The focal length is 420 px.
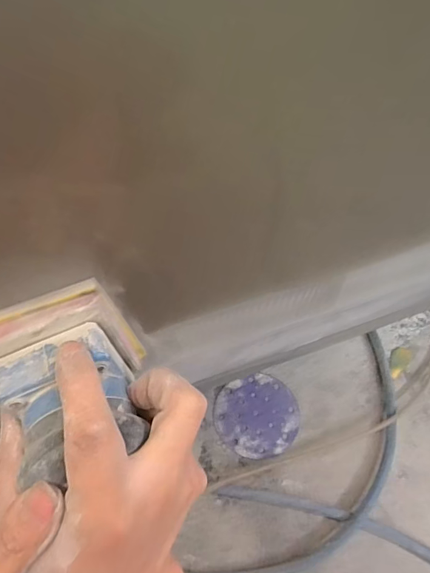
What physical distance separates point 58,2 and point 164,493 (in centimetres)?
57.2

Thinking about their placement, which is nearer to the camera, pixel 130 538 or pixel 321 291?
pixel 130 538

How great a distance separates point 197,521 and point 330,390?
307 mm

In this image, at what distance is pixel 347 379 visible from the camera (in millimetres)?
755

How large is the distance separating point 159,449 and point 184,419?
0.058 ft

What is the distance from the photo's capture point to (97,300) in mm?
221

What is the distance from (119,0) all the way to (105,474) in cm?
59.5

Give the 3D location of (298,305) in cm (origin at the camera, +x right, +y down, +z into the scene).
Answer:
(6.8, 1.6, 34.3)

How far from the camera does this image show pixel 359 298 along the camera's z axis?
0.370m

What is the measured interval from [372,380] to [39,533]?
0.667 m

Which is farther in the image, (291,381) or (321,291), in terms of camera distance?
(291,381)

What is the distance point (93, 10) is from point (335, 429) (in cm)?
71.5

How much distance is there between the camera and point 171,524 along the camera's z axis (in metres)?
0.218

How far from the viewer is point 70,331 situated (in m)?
0.221

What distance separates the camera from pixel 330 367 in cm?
77.0

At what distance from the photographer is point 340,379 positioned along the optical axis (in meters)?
0.755

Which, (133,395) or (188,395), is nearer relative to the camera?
(188,395)

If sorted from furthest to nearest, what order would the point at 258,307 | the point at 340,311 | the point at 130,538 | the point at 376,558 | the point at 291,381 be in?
the point at 291,381
the point at 376,558
the point at 340,311
the point at 258,307
the point at 130,538

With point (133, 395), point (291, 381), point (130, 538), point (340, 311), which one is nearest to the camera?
point (130, 538)

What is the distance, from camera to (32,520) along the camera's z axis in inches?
7.25

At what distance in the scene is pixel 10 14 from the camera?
0.485 m

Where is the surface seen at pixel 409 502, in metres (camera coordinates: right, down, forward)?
(0.298, 0.331, 0.648)

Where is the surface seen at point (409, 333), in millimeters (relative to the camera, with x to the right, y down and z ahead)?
(364, 88, 795)
